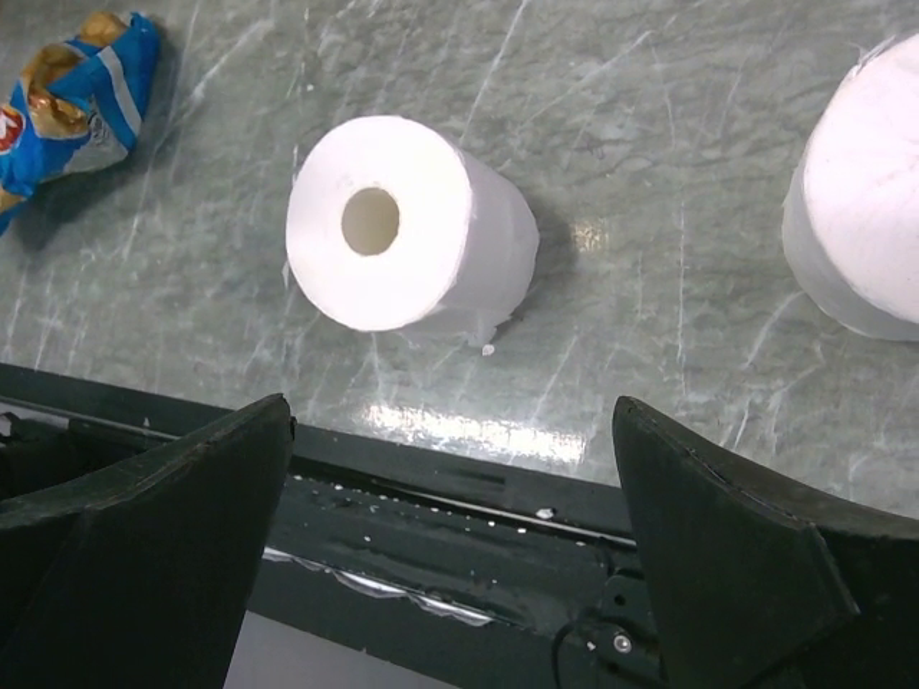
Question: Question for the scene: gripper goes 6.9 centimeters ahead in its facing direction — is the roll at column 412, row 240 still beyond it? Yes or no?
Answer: Yes.

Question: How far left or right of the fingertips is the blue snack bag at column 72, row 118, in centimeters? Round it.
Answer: Left 28 centimeters.

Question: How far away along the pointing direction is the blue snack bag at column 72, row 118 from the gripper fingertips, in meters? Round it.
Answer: 0.30 meters.

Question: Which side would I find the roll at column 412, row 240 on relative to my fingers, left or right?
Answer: Left.

